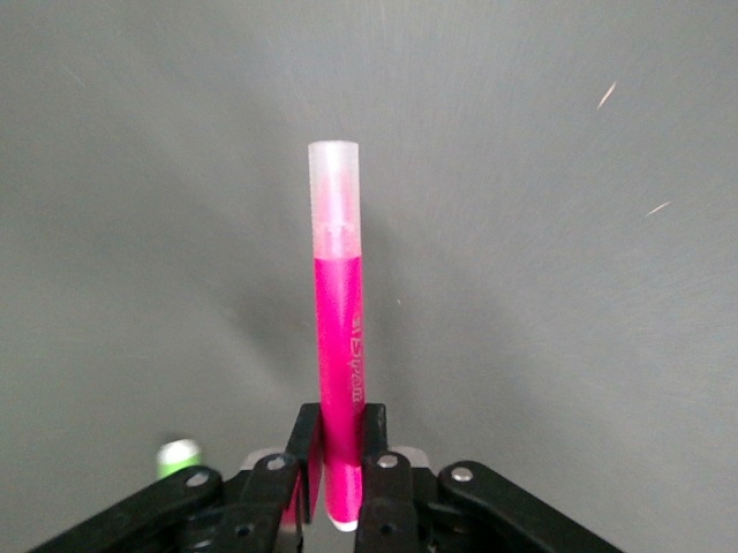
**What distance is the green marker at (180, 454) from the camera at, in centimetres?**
23.8 centimetres

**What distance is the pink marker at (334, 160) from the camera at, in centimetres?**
12.9 centimetres

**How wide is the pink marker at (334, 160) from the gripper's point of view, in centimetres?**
1.4 centimetres

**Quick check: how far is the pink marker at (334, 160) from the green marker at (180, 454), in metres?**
0.192 metres

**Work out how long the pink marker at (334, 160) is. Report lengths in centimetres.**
12.3 centimetres

